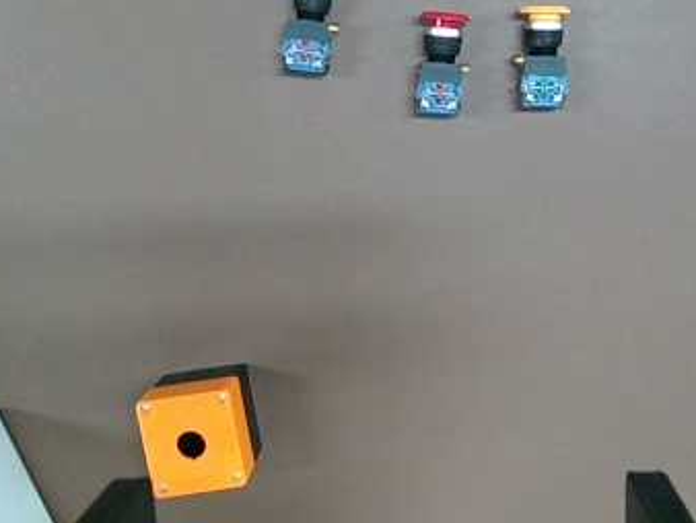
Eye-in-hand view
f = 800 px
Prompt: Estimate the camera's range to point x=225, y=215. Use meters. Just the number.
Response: 0.656

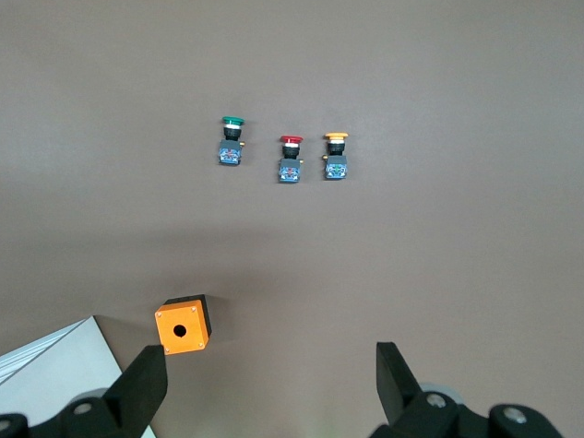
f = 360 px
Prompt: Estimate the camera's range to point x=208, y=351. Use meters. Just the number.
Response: 0.671

